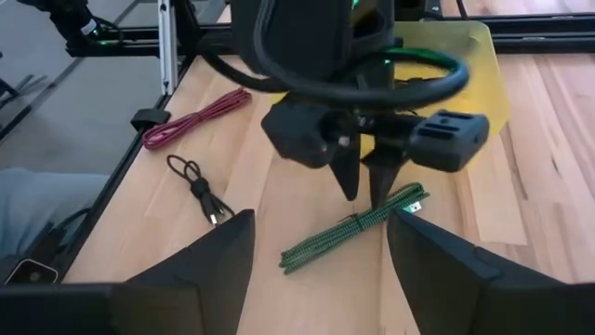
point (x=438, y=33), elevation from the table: 4.3 centimetres
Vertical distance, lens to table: 29.8 centimetres
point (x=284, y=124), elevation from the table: 16.3 centimetres
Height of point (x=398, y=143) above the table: 12.9 centimetres
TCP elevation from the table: 19.8 centimetres
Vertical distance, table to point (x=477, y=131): 15.1 centimetres
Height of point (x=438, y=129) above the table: 15.3 centimetres
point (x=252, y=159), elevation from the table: 0.0 centimetres
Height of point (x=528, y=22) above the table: 1.8 centimetres
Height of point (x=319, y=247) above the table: 1.7 centimetres
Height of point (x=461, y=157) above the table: 14.9 centimetres
